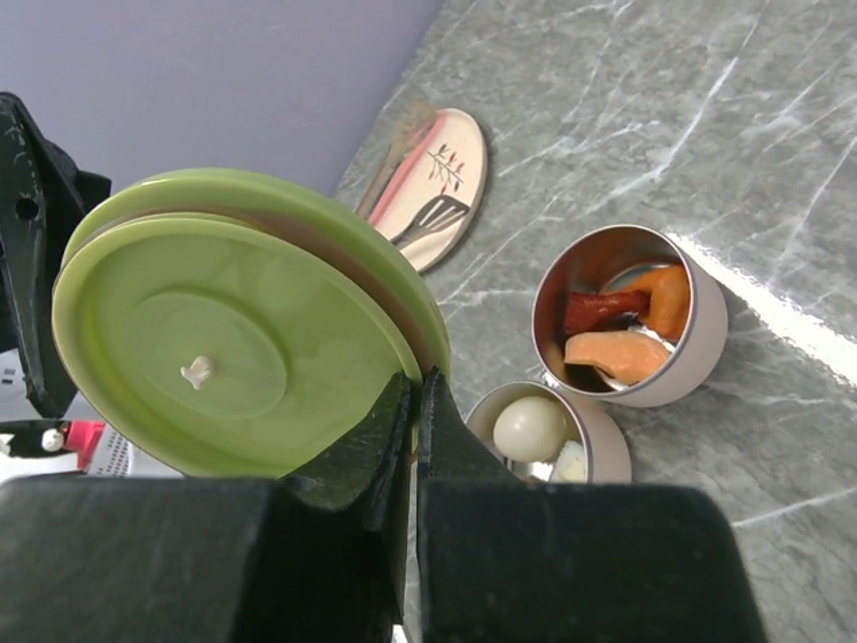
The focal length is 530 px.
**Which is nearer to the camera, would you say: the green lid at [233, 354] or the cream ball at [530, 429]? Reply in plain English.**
That would be the green lid.

